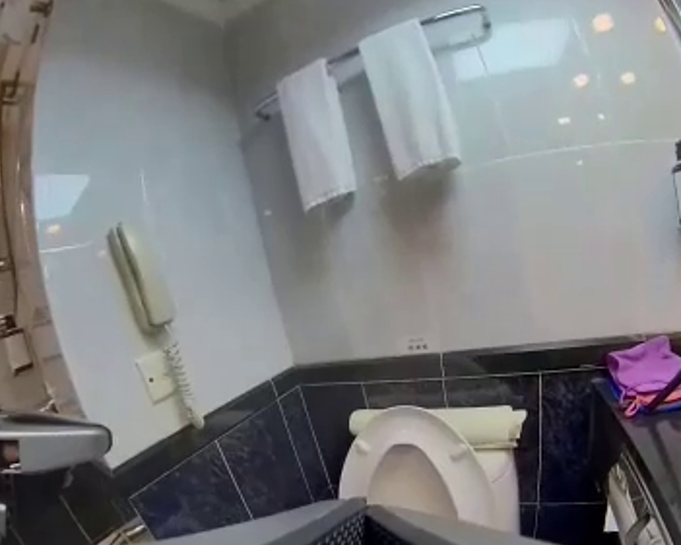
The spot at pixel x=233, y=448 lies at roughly 618 millimeters from the camera.
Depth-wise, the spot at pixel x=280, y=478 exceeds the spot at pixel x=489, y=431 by 184 millimeters.
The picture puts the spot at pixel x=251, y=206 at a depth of 904 millimeters.
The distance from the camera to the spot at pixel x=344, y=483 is 555 millimeters.
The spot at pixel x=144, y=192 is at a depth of 617 millimeters.
